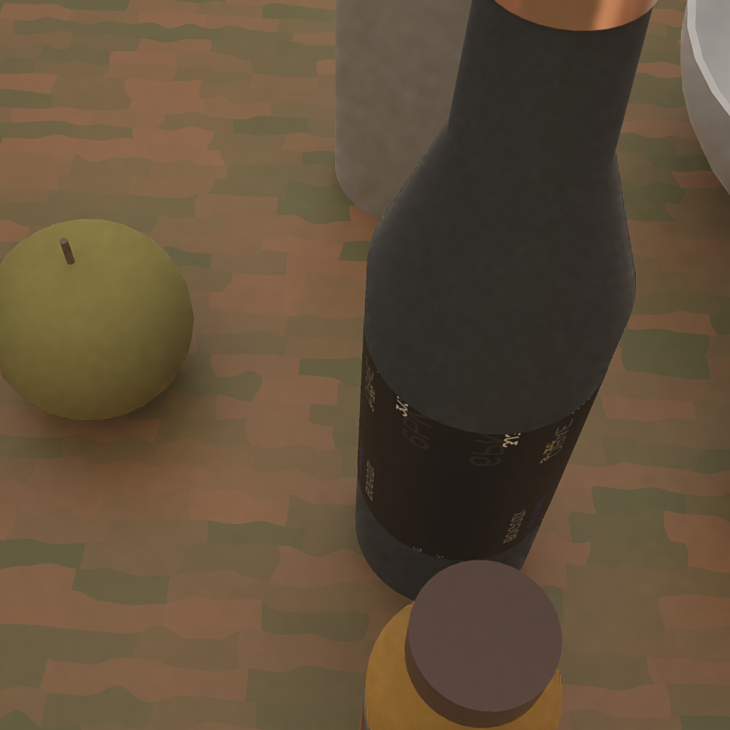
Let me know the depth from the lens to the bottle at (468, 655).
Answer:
~19.3 cm
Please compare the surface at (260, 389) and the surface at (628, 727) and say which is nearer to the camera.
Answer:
the surface at (628, 727)
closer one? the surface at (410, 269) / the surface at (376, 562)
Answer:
the surface at (410, 269)
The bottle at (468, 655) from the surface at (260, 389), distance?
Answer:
~18.8 cm
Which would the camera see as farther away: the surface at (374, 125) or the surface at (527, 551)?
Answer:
the surface at (374, 125)
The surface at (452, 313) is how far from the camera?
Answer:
~20.1 cm
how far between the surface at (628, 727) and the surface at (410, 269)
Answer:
~17.8 cm
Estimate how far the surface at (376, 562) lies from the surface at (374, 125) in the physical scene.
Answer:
~16.0 cm
